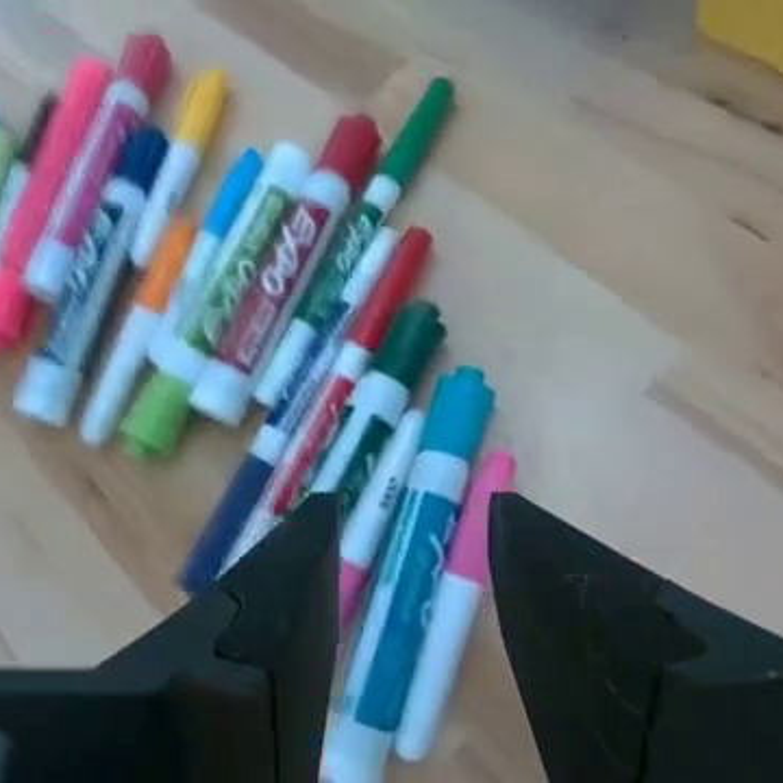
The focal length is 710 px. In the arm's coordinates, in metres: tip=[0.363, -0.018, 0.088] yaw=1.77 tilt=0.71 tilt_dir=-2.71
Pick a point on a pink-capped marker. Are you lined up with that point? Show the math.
Pink-capped marker: pixel (462, 586)
Spot straight below the gripper: (451, 569)
Error right in the picture ≈ 0.002 m
Error up in the picture ≈ -0.004 m
Picture right, in the arm's axes = (cos(yaw), sin(yaw)) = (cos(1.77), sin(1.77)) = (-0.198, 0.980)
Picture up, in the arm's axes = (-sin(yaw), cos(yaw)) = (-0.980, -0.198)
Move = error right · picture right + error up · picture up = 0.002 · (-0.198, 0.980) + (-0.004) · (-0.980, -0.198) = (0.004, 0.003) m
New position = tip + move = (0.363, -0.018) + (0.004, 0.003) = (0.367, -0.015) m
Length of the move = √(0.004² + 0.003²) = 0.005 m
Lined up (within 0.02 m)? 0.005 < 0.02, so yes
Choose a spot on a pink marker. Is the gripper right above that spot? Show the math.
Pink marker: pixel (142, 68)
Spot straight below the gripper: (451, 569)
Error right in the picture ≈ -0.116 m
Error up in the picture ≈ 0.199 m
Picture right, in the arm's axes = (cos(yaw), sin(yaw)) = (cos(1.77), sin(1.77)) = (-0.198, 0.980)
Picture up, in the arm's axes = (-sin(yaw), cos(yaw)) = (-0.980, -0.198)
Move = error right · picture right + error up · picture up = -0.116 · (-0.198, 0.980) + 0.199 · (-0.980, -0.198) = (-0.172, -0.153) m
New position = tip + move = (0.363, -0.018) + (-0.172, -0.153) = (0.191, -0.171) m
Length of the move = √((-0.172)² + (-0.153)²) = 0.230 m
Lined up (within 0.02 m)? 0.230 ≥ 0.02, so no
